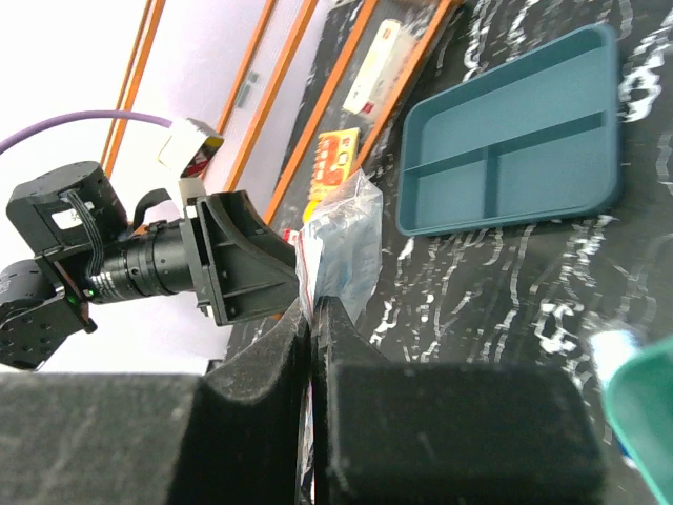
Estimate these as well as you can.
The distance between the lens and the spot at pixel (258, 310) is 33.1 centimeters.
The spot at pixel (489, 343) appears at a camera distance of 37.4 centimeters.
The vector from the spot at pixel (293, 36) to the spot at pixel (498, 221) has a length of 30.1 centimeters.
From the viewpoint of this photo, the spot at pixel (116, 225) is 33.2 centimeters away.
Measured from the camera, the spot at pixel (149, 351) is 78.6 centimeters away.
